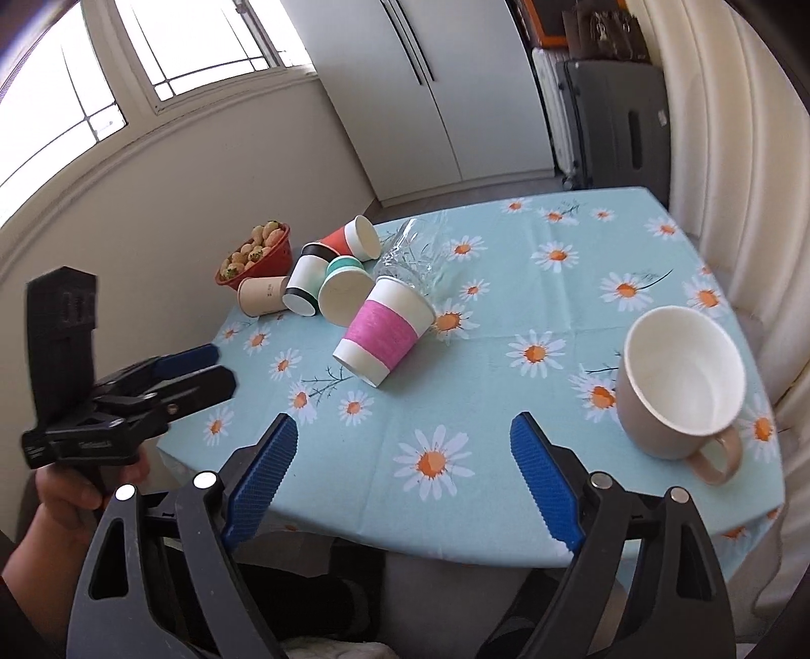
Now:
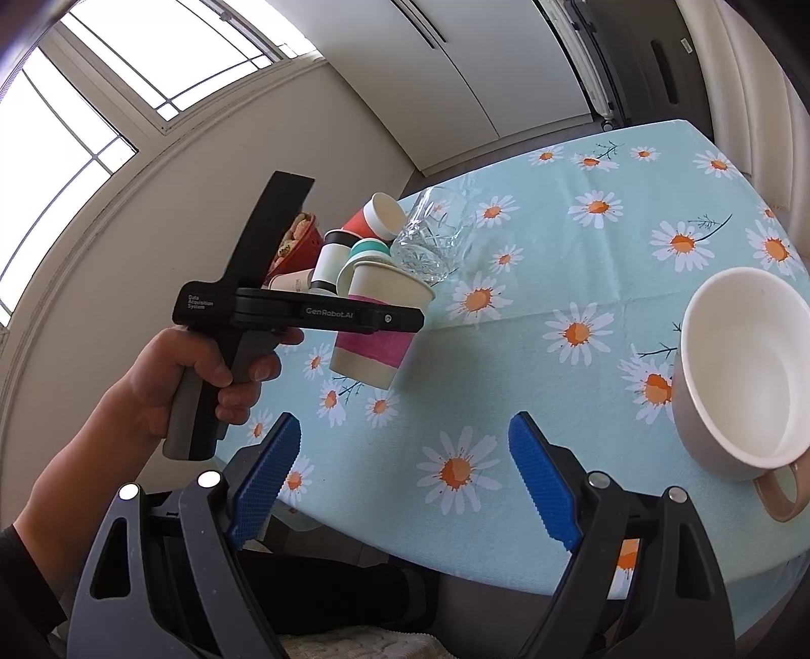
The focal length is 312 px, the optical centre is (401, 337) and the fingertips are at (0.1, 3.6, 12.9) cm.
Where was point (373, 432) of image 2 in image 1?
[347, 430]
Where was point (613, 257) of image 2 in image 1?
[567, 296]
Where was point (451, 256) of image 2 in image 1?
[427, 282]
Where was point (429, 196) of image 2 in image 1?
[411, 227]
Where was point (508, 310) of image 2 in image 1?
[475, 332]
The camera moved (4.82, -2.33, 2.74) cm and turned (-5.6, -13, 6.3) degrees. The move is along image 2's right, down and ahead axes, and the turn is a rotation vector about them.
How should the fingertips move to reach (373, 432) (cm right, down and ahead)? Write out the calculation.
Match in image 1: (347, 430)
Lens distortion: small
Corrected for the turn = (347, 430) rotated by (5.6, 13, -6.3) degrees = (427, 398)
Shift in x = 427 - 373 = 54 px
Pixels from centre = 427 - 401 = 26 px
Depth = (focal length · move right - pixels from centre · move ahead) / shift = (312 · 4.82 - 26 · 2.74) / 54 = (1503.84 - 71.24) / 54 = 1432.6 / 54 = 26.5 cm
Right of the camera ≈ -2.4 cm
Down from the camera ≈ 8.3 cm
From the fingertips = (right, down, depth) - fingertips = (-2.4, 8.3, 26.5) - (0.1, 3.6, 12.9) = (-2.5, 4.7, 13.6) cm
Is that point where the fingertips would close? no
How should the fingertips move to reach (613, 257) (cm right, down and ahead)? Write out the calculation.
Match in image 1: (567, 296)
Lens distortion: too large to triangulate
Depth ≈ 21.1 cm
Right of the camera ≈ 17.8 cm
Down from the camera ≈ -6.7 cm
From the fingertips = (right, down, depth) - fingertips = (17.8, -6.7, 21.1) - (0.1, 3.6, 12.9) = (17.7, -10.3, 8.2) cm
Is that point where the fingertips would close? no
